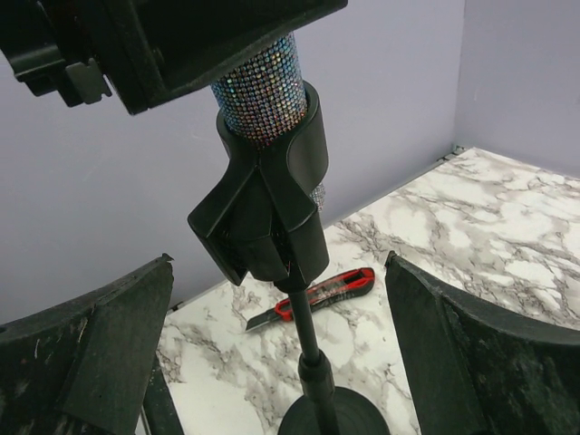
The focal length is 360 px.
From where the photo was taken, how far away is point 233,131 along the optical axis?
0.16 meters

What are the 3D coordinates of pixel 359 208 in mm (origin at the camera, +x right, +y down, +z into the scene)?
(129, -20, 687)

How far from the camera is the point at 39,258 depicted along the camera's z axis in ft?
1.41

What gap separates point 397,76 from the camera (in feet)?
2.03

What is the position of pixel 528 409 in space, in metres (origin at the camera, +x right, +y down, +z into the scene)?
(0.042, 0.034, 0.062)

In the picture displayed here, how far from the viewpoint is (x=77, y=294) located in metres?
0.47

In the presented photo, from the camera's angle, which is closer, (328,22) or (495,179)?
(328,22)

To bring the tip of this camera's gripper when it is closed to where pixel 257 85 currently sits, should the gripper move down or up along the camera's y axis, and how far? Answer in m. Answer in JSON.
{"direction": "up", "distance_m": 0.071}

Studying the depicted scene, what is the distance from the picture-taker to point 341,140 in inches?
24.02

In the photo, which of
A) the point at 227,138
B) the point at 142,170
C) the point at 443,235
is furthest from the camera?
the point at 443,235

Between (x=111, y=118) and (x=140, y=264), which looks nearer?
(x=111, y=118)

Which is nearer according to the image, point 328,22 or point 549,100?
point 328,22

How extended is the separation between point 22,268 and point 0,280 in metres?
0.03

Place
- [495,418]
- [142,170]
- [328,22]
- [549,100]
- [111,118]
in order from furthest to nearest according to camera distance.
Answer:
[549,100], [328,22], [142,170], [111,118], [495,418]

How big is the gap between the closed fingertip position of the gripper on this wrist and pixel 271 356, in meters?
0.31

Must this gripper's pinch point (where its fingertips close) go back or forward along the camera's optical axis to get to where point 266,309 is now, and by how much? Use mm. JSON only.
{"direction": "forward", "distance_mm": 338}

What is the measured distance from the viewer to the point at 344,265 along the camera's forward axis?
0.53 m

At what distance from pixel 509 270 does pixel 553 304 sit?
65 millimetres

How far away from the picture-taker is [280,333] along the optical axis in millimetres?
452

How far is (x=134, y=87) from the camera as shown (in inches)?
3.39

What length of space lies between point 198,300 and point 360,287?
0.23 m

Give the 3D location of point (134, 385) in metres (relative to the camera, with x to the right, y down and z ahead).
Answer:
(-0.051, 0.054, 0.114)

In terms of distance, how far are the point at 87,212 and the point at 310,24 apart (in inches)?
15.18

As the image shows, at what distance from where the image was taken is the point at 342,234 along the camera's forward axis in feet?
1.93

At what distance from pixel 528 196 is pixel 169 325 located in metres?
0.60

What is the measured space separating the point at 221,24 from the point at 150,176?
393 mm

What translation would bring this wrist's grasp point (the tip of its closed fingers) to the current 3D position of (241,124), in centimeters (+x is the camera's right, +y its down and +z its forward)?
(-1.6, -6.0, 0.2)
